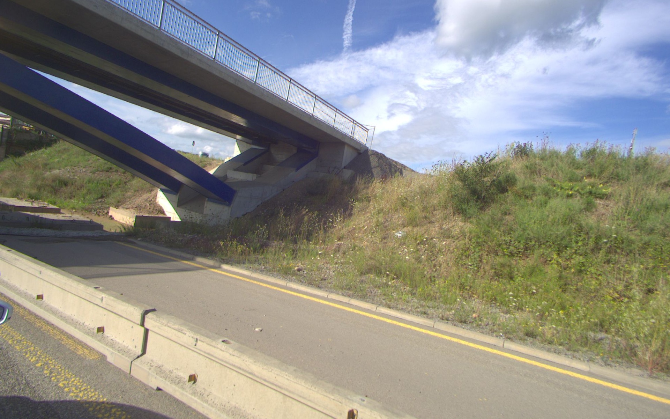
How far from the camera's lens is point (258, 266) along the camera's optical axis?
28.2ft

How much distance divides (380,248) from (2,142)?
140 ft

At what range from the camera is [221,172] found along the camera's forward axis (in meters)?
26.3

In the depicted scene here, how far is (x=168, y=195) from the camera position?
76.1ft

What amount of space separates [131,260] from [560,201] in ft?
36.7

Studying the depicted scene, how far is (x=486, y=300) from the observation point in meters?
7.00

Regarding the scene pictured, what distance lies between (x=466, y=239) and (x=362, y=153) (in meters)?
18.0

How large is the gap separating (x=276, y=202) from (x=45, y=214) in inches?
443

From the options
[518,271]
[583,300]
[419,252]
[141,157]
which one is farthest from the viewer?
[141,157]

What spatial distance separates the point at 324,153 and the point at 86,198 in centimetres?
1708

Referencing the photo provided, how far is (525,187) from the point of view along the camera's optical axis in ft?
36.0

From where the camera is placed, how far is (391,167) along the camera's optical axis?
2723cm

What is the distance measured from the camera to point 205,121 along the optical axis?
2350 centimetres

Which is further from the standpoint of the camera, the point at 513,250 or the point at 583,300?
the point at 513,250

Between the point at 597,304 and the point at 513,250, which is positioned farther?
the point at 513,250

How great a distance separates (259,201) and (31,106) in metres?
11.3

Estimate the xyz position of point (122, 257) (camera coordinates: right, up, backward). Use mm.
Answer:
(-4761, -834, -7661)

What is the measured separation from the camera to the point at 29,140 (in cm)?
3547

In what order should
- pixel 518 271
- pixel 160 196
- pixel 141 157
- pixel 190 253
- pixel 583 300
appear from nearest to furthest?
pixel 583 300 → pixel 518 271 → pixel 190 253 → pixel 141 157 → pixel 160 196

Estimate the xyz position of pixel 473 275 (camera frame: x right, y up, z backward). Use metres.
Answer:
(3.47, -1.37, -8.72)

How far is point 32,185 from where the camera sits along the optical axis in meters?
23.8

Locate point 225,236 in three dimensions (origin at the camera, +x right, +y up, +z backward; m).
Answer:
(-3.49, -0.54, -10.79)
